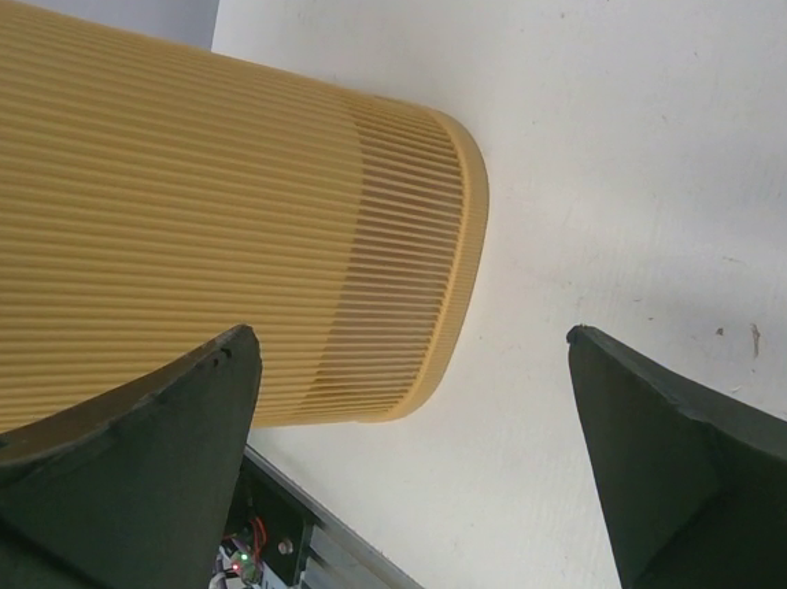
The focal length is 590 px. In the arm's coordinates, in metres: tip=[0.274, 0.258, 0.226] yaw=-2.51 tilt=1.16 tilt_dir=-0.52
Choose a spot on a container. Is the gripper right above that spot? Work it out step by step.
Container: at (139, 210)
Going straight down, the gripper lands at: (689, 334)
Gap right in the picture ≈ -0.153 m
Gap up in the picture ≈ 0.054 m
Picture right, in the arm's axes = (cos(yaw), sin(yaw)) = (cos(-2.51), sin(-2.51)) = (-0.807, -0.590)
Picture up, in the arm's axes = (-sin(yaw), cos(yaw)) = (0.590, -0.807)
Move = gap right × picture right + gap up × picture up = -0.153 × (-0.807, -0.590) + 0.054 × (0.590, -0.807) = (0.155, 0.047) m
New position = tip + move = (0.274, 0.258) + (0.155, 0.047) = (0.429, 0.305) m
Length of the move = √(0.155² + 0.047²) = 0.162 m
Lined up (within 0.02 m)? 0.162 ≥ 0.02, so no
